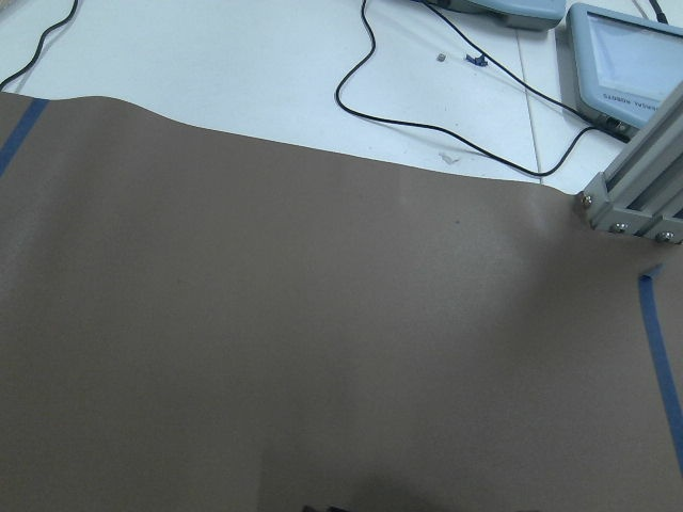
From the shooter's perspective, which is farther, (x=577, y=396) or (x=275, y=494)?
(x=577, y=396)

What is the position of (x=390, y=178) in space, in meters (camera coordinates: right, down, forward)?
(0.032, -0.054, 0.333)

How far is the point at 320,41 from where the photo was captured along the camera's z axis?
1.870ft

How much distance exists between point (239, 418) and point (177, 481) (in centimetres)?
3.7

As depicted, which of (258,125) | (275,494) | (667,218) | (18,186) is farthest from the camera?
(258,125)

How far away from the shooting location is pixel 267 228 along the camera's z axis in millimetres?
296

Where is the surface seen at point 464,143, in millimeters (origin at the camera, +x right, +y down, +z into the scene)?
(127, -120, 515)

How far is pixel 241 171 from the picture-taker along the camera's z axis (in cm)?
31.6

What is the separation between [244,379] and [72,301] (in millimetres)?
98

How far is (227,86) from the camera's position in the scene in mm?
506

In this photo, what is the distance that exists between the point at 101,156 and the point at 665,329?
0.36 meters

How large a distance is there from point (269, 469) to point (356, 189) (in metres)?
0.18

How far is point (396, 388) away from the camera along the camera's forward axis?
0.26 metres

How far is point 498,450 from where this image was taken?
0.811 ft

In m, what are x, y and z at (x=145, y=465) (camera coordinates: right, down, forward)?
(-0.087, 0.092, 0.219)

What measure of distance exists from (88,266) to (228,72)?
32.2cm

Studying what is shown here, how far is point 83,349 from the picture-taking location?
0.24 metres

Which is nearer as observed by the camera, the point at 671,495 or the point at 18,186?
the point at 671,495

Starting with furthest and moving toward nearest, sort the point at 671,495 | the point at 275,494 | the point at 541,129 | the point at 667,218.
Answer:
the point at 541,129
the point at 667,218
the point at 671,495
the point at 275,494

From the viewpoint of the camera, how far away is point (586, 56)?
582mm

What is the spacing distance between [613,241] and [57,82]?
1.645 ft

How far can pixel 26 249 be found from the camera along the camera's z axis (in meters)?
0.27
